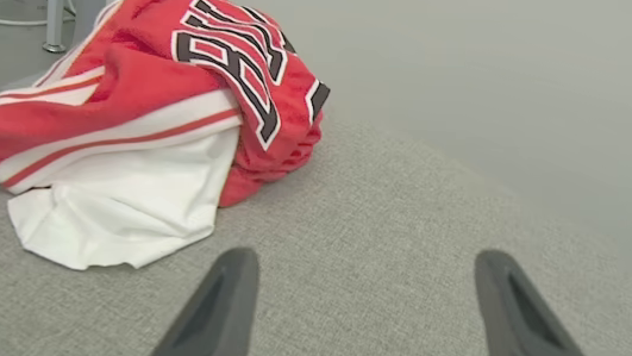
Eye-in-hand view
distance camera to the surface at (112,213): 0.26 meters
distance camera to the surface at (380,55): 0.75 meters
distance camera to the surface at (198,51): 0.28 meters
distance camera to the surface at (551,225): 0.38 meters
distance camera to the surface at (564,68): 0.64 meters
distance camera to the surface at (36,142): 0.26 meters
